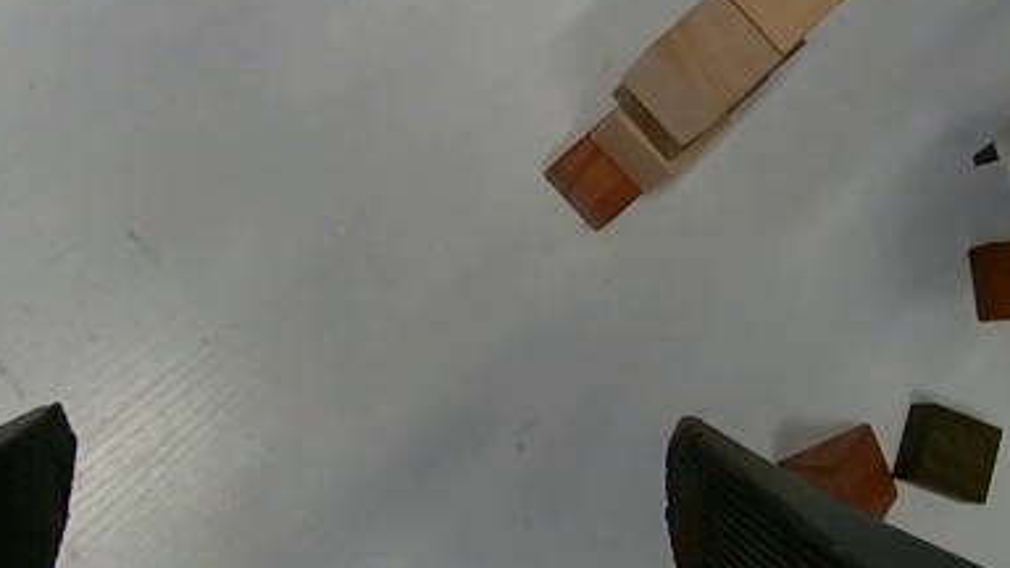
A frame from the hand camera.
1. I'm curious how wide the smaller block seen at (948, 450) is.
1) 0.069 meters 2) 0.033 meters
2
